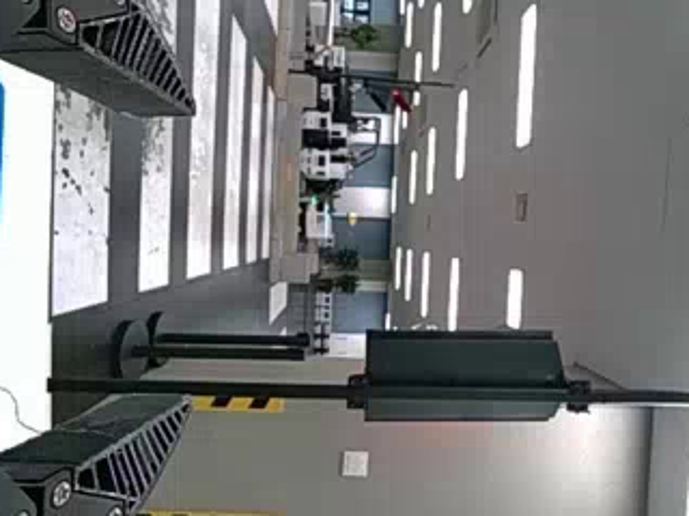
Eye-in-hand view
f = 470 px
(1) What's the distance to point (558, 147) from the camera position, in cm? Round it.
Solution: About 347cm
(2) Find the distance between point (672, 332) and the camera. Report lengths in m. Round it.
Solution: About 2.21m
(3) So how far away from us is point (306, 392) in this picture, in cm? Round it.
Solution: About 156cm
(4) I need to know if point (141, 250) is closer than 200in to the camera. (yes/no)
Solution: Yes
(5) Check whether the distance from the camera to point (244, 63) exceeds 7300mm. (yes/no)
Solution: No
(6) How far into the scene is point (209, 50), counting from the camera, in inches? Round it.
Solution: About 137in
